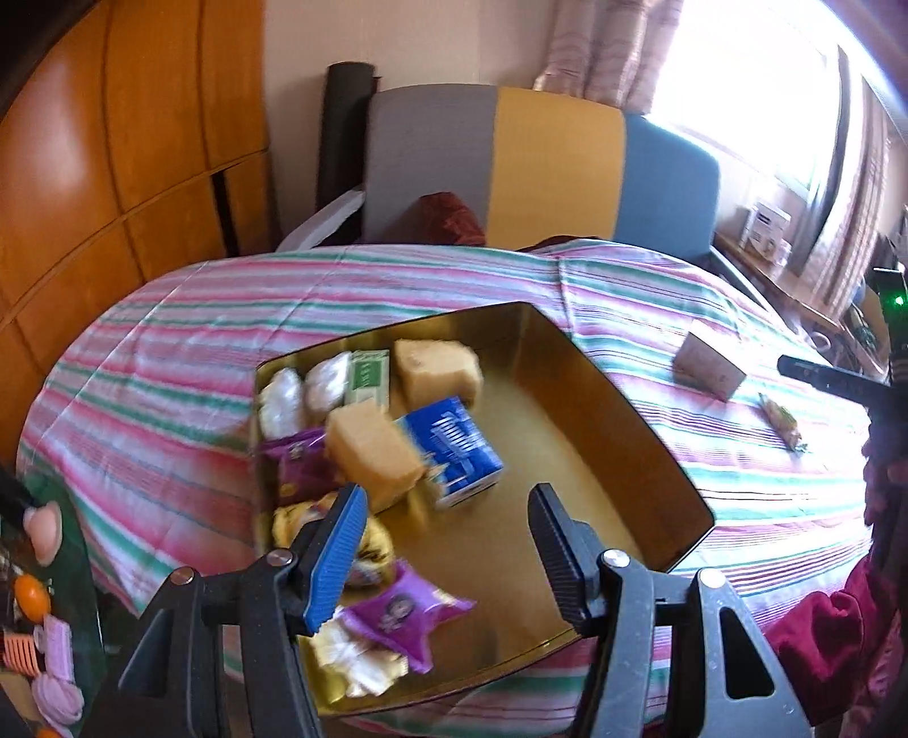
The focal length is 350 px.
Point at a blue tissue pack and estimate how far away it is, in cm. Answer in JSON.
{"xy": [457, 449], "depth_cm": 24.0}
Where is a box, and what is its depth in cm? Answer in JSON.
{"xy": [707, 367], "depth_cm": 33.7}
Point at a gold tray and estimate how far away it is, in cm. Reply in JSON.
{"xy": [636, 420], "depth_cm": 24.4}
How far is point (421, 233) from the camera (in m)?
0.87
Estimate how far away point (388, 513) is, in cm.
23.3
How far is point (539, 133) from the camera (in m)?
0.72
